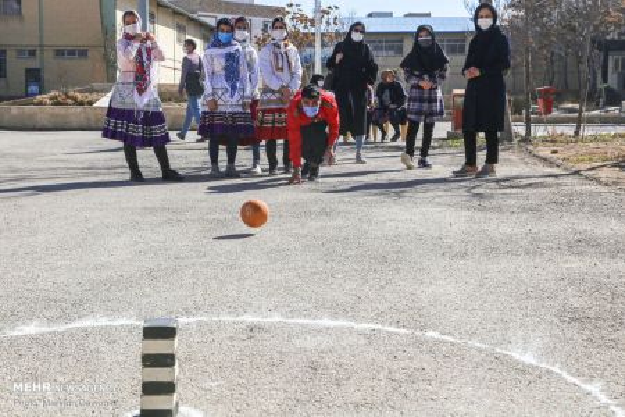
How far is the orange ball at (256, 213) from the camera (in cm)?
746.7
